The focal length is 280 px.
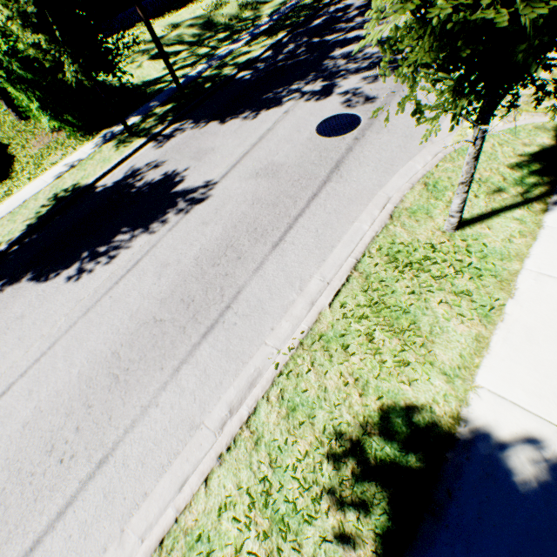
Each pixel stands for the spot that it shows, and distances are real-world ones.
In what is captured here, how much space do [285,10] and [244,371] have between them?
1914 centimetres

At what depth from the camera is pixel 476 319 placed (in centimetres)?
345

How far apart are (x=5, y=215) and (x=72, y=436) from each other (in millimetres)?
9058

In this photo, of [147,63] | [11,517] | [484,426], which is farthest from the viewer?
[147,63]

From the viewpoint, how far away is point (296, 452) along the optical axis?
3158mm

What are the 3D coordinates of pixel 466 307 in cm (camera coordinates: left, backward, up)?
(-241, -356, -37)

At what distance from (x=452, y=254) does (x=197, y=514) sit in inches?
180

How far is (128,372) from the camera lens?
4512 millimetres

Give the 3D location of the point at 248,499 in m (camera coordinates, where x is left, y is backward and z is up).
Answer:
(0.33, -3.03, -2.40)

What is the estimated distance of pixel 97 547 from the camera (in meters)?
3.25

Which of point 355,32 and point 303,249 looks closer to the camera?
point 303,249

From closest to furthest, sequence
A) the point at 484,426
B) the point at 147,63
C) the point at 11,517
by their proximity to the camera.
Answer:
the point at 484,426 → the point at 11,517 → the point at 147,63

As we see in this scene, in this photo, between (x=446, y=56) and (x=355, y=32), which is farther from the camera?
(x=355, y=32)

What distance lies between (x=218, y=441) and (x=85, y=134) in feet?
46.7

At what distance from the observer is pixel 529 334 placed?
321 centimetres

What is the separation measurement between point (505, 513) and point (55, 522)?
5.05 meters

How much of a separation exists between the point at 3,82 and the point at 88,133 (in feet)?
14.9

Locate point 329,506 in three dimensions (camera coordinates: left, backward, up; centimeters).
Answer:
(-51, -277, -226)

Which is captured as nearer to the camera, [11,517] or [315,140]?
[11,517]

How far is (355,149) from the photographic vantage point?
627cm

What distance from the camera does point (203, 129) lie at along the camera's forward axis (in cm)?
919

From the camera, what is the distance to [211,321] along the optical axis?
15.3 ft

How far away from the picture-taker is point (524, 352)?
3.12 m
